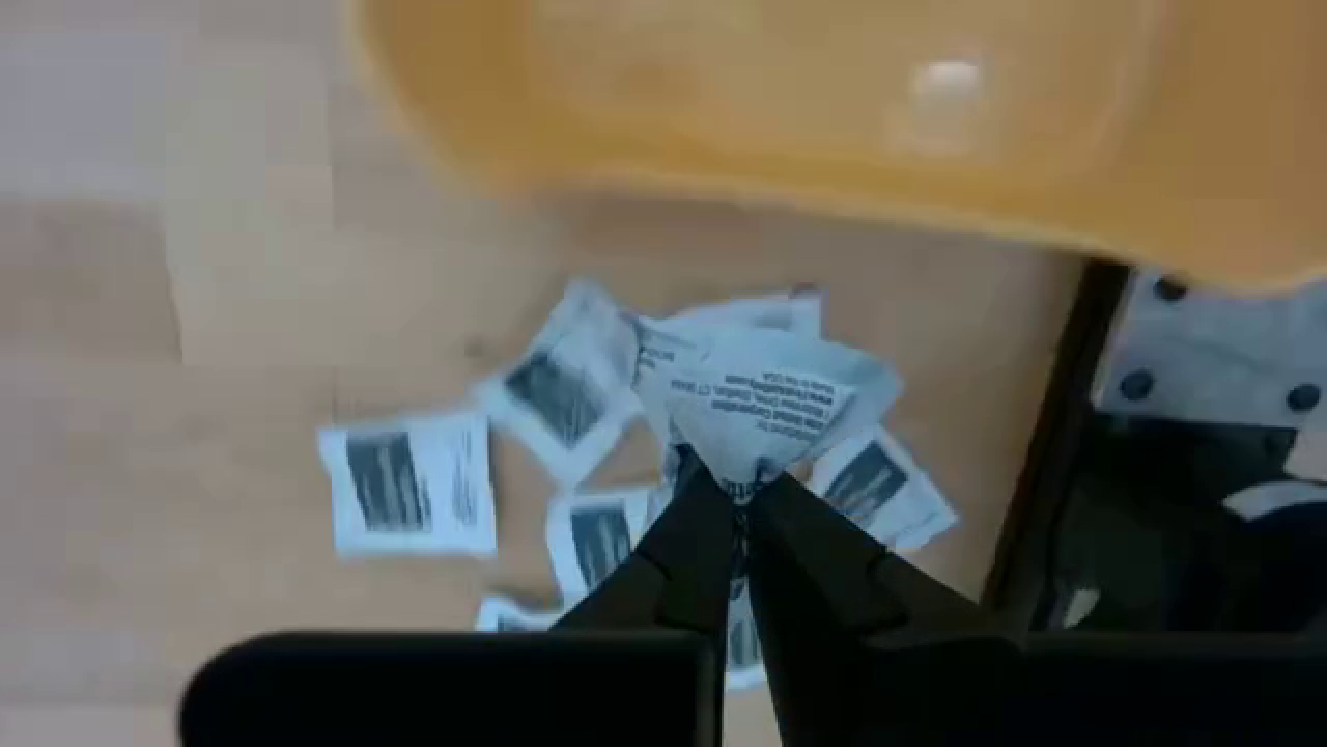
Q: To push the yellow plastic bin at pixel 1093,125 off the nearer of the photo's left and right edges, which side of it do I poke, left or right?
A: left
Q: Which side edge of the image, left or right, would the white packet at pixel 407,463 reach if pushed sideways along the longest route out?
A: right
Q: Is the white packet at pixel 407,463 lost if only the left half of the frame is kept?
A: no
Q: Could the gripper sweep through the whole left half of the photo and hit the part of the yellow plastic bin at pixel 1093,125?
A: no
